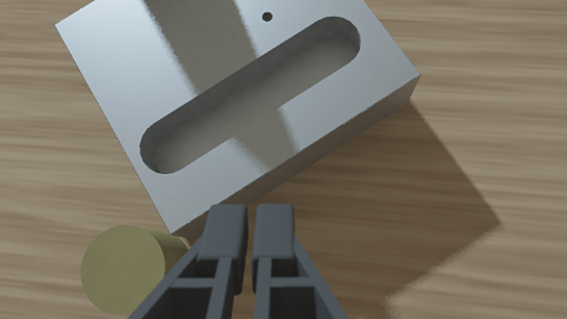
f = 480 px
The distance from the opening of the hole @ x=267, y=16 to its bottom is 0.3 in.
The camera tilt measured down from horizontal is 77°.
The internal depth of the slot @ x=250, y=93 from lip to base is 1.0 in.
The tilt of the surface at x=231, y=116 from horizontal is 0°.
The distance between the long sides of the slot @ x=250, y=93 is 1.2 in.
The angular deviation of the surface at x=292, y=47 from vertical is 0°.
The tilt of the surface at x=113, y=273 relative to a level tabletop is 0°.
